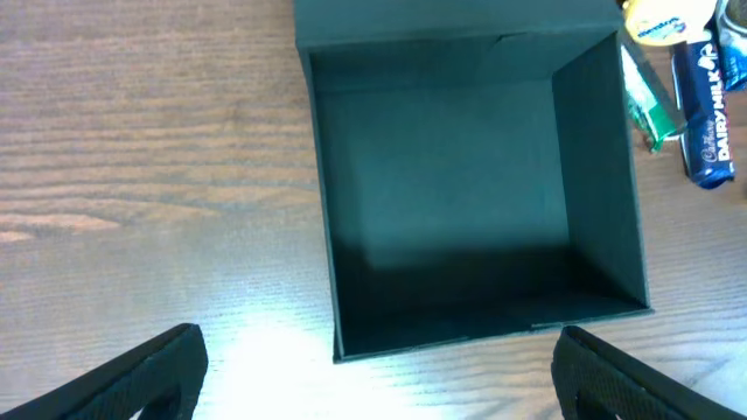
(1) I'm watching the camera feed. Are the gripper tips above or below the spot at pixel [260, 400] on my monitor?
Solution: above
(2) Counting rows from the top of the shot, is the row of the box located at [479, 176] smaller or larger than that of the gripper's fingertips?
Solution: smaller
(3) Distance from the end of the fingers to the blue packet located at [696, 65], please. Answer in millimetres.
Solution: 369 mm
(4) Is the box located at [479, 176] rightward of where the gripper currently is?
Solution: yes
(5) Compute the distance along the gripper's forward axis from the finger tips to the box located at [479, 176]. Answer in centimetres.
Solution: 21.7 cm
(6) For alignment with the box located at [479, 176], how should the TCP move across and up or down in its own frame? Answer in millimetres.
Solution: 84 mm to the right, then 38 mm down
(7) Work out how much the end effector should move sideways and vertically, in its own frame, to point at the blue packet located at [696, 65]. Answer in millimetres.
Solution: 261 mm to the right, then 44 mm up
